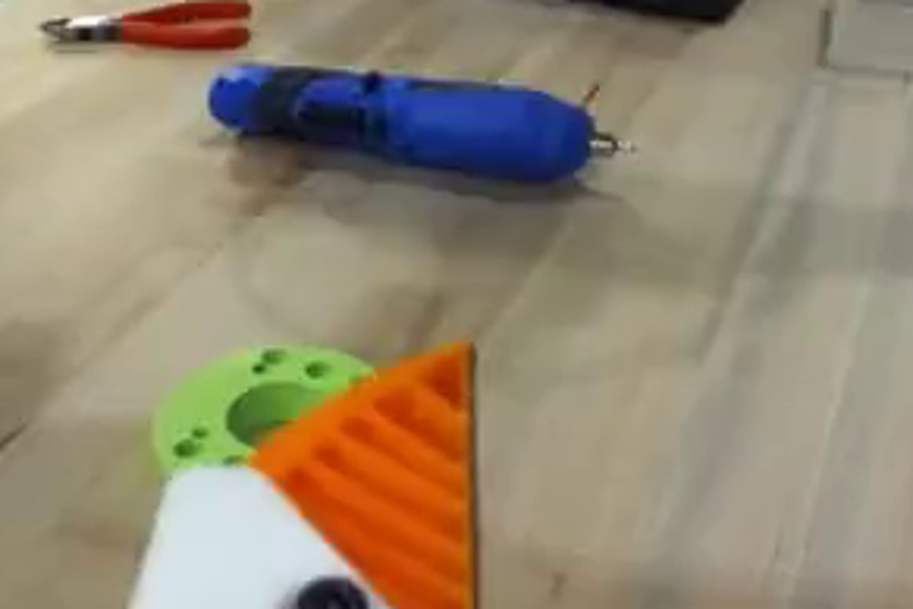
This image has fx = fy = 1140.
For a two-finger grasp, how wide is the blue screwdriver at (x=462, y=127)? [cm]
I'd estimate 4.5 cm.

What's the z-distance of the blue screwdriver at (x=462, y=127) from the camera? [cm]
The blue screwdriver at (x=462, y=127) sits about 57.1 cm away.

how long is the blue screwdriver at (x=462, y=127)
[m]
That's around 0.223 m.

